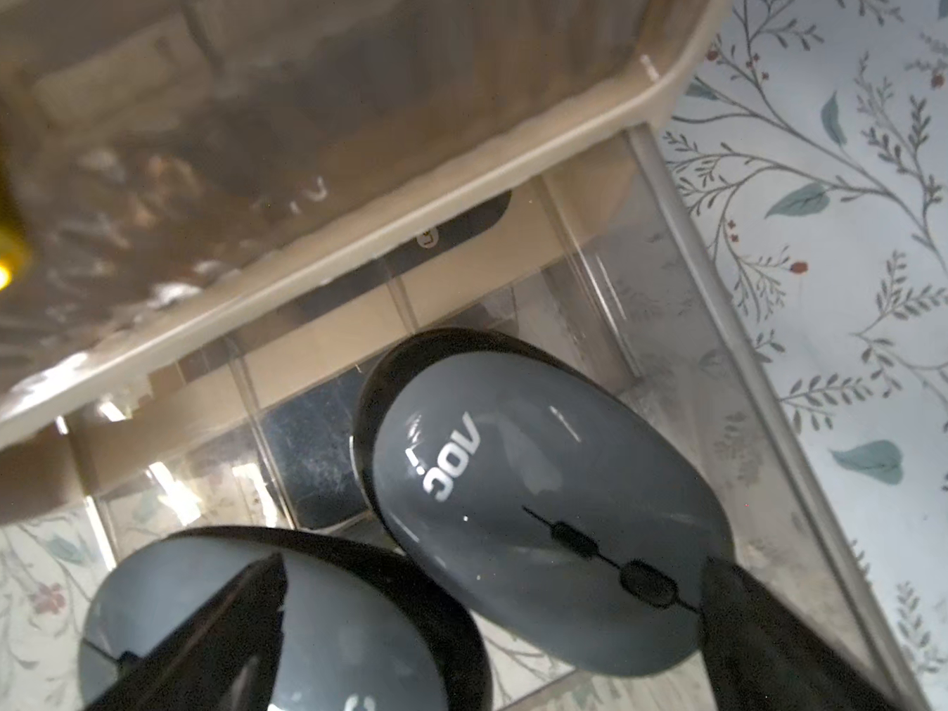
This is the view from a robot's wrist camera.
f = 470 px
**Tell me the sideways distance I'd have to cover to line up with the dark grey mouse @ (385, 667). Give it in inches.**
1.0 inches left

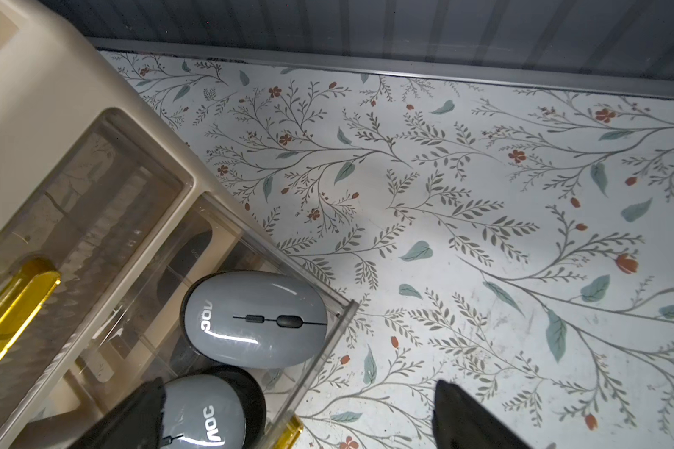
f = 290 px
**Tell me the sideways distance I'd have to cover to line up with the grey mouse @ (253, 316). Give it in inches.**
1.3 inches left

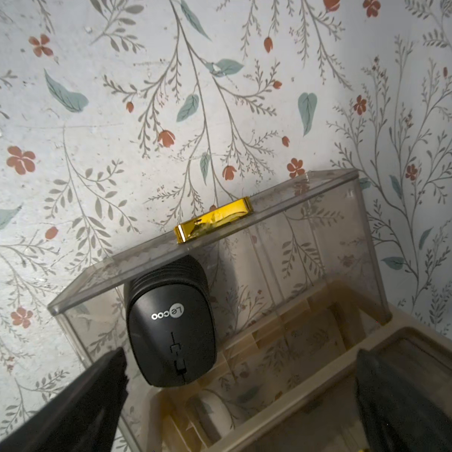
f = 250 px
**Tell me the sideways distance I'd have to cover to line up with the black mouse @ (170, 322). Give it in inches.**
1.9 inches left

